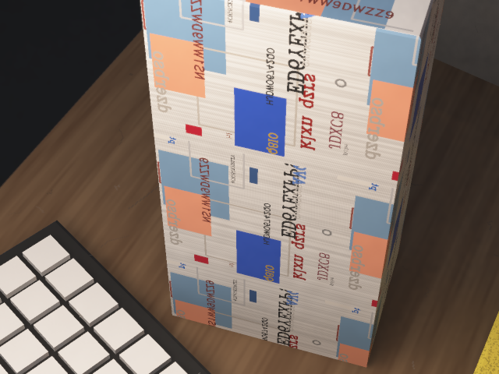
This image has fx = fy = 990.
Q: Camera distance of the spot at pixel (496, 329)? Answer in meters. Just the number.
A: 0.42
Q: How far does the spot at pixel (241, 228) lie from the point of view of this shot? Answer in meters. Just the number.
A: 0.40
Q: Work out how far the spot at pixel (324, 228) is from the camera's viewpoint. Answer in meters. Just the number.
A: 0.38
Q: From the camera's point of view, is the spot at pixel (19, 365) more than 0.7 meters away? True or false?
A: False.
